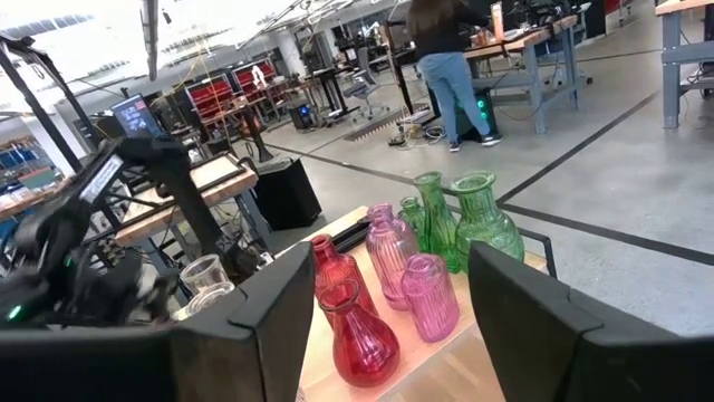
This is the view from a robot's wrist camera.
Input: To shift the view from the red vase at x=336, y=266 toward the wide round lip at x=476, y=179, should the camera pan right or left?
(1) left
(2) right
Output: 2
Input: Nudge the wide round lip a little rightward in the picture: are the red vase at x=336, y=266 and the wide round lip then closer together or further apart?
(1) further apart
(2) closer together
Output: 1
